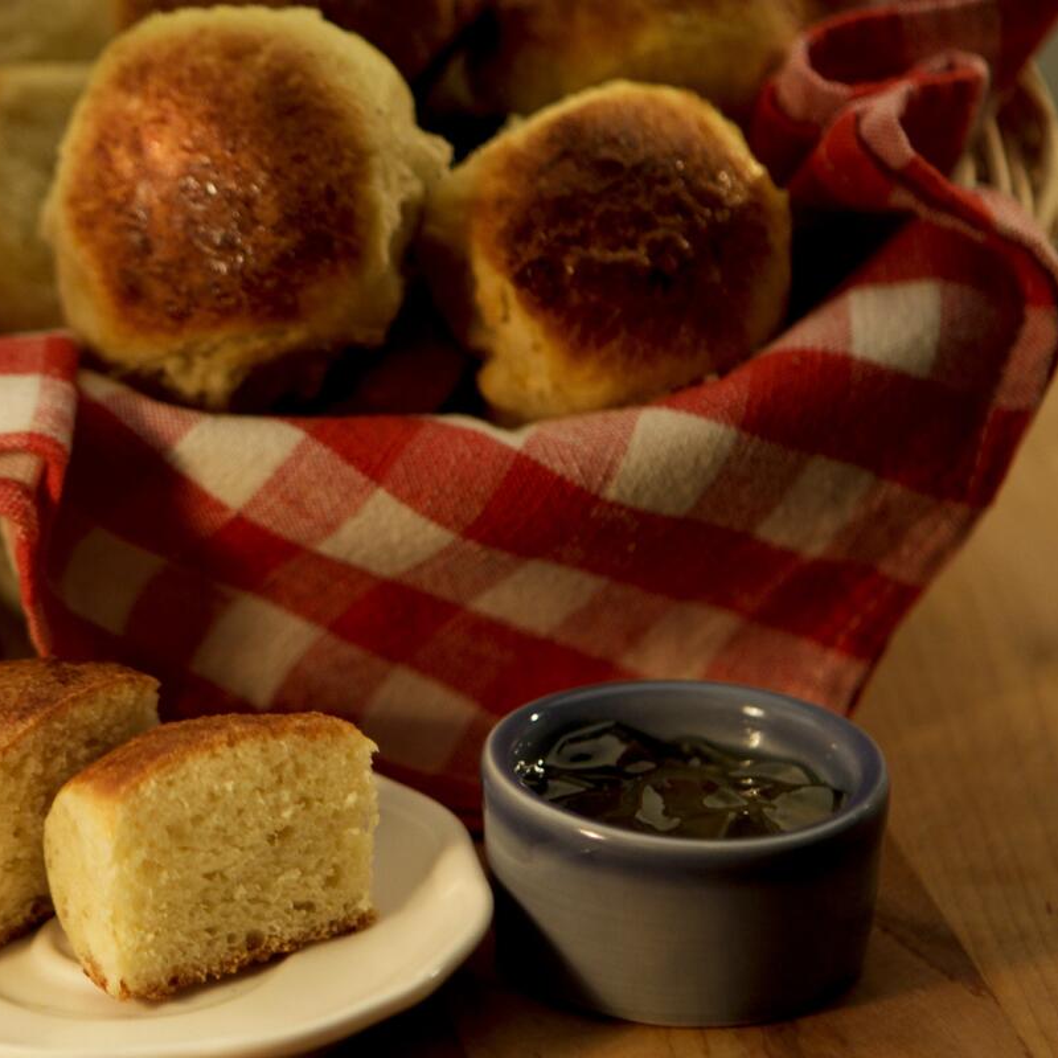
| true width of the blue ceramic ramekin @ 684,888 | 6.4 cm. |
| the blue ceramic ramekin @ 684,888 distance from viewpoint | 45.2 cm. |
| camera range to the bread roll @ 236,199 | 51.4 cm. |
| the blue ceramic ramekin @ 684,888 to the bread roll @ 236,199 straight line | 15.5 cm. |
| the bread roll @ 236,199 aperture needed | 7.7 cm. |
